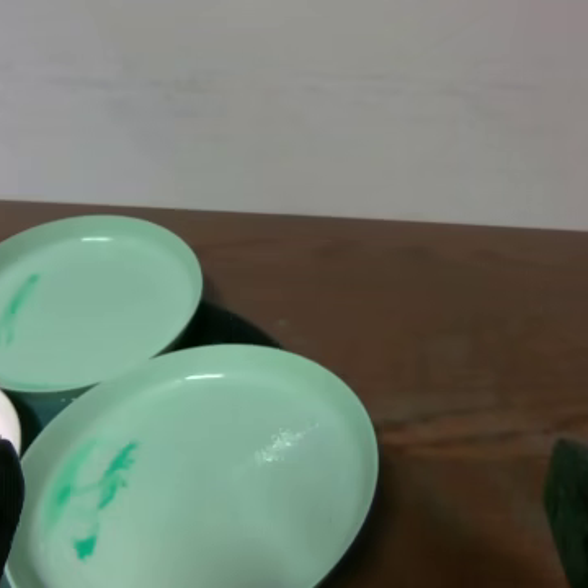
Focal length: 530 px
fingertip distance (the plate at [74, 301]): 34.8cm
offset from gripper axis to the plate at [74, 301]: left 15.6cm, then down 10.4cm
